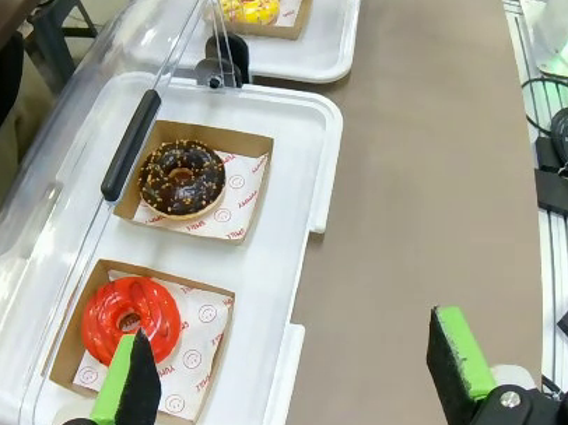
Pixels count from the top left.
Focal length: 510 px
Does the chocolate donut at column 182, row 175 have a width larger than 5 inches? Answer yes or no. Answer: No.
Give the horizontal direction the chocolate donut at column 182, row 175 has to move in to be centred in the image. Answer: Right.
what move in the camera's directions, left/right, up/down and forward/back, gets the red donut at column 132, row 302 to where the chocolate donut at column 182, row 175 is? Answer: Right by 1.5 inches, up by 4.7 inches, forward by 3.3 inches.
